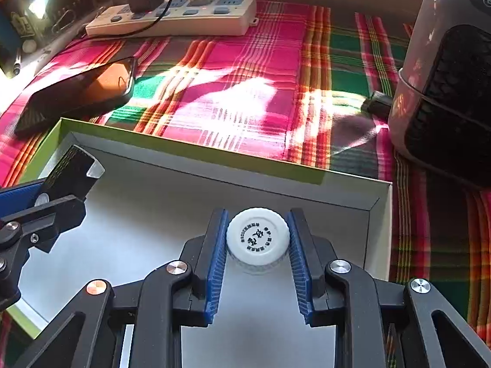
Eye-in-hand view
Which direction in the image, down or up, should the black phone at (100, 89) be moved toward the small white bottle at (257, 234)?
down
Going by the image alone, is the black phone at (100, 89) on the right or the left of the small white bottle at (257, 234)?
left
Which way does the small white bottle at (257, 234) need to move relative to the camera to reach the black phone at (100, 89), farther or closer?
farther
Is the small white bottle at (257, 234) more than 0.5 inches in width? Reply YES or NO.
YES
